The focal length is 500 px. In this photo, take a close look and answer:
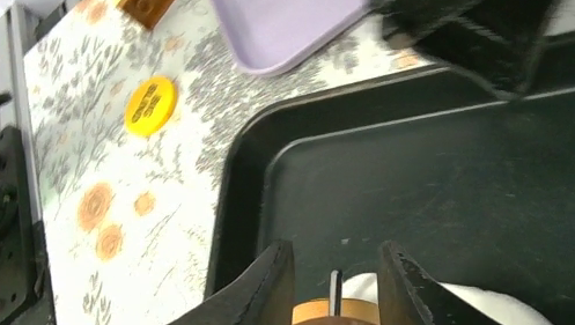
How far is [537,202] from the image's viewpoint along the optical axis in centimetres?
21.5

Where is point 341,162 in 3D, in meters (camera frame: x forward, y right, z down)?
(0.284, 0.031, 0.000)

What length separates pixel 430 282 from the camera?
103 millimetres

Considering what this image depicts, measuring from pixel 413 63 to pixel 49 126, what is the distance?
0.349 m

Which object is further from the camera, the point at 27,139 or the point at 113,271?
the point at 27,139

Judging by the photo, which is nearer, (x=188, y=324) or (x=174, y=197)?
(x=188, y=324)

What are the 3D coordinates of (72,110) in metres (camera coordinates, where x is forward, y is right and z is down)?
(0.469, -0.190, -0.046)

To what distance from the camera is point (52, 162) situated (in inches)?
17.83

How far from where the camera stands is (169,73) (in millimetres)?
410

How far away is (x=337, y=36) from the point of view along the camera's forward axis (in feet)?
1.067

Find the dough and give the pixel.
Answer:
(492, 311)

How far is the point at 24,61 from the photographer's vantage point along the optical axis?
56.3cm

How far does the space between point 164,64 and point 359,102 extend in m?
0.204

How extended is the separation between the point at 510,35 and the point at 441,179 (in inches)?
3.05

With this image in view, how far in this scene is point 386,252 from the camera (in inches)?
5.05

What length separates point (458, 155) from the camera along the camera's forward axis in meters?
0.246

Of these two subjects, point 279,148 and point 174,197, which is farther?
point 174,197

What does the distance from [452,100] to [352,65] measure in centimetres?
7.6
